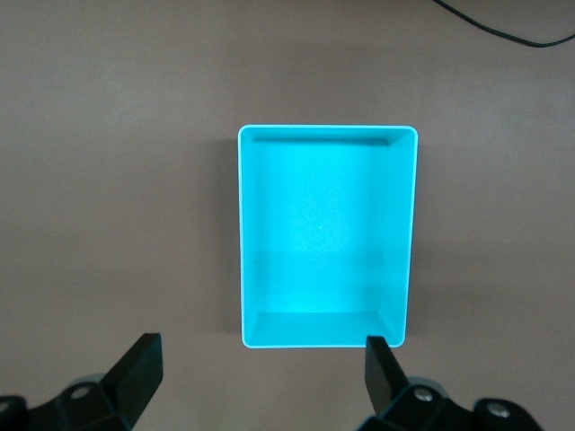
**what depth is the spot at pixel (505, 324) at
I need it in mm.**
612 millimeters

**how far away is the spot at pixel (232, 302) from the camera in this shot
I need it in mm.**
601 millimeters

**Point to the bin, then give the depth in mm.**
(242, 233), 474 millimeters

